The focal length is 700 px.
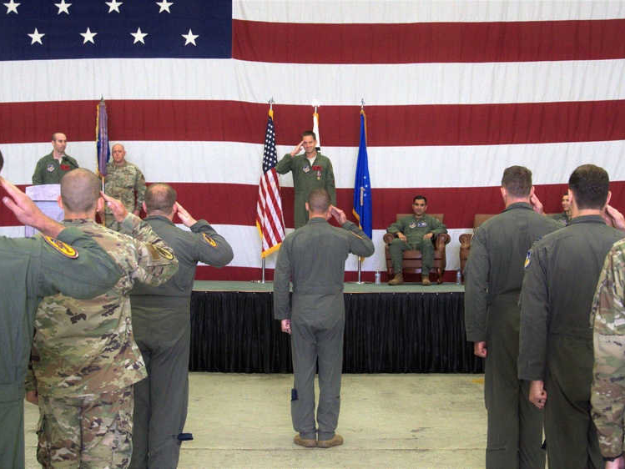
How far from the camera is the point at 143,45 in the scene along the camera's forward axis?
8575 millimetres

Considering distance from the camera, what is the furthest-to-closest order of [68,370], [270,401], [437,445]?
[270,401], [437,445], [68,370]

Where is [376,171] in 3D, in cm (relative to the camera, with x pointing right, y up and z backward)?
(79, 77, -857)

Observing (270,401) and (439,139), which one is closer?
(270,401)

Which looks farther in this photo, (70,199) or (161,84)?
(161,84)

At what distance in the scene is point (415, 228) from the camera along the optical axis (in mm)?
8030

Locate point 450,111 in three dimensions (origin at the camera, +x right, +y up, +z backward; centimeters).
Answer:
(169, 151, -856)

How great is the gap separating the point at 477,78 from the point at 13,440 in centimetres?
769

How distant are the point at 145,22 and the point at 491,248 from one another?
253 inches

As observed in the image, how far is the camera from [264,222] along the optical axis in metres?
7.97

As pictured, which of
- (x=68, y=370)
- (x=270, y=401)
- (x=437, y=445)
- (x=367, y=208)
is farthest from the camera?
(x=367, y=208)

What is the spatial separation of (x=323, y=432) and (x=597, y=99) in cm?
602

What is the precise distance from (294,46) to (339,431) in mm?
5274

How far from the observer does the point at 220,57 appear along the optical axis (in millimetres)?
8494

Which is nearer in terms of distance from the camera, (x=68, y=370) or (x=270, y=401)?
(x=68, y=370)

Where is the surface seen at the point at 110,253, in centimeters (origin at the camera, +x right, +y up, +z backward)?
(-70, -7, -241)

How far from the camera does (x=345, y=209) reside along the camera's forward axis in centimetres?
858

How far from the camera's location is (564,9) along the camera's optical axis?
8478mm

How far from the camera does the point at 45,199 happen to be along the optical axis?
4.94 meters

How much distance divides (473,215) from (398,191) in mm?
964

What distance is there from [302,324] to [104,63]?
5.51 metres

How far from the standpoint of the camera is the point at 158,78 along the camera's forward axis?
8545mm

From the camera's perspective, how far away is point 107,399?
99.7 inches
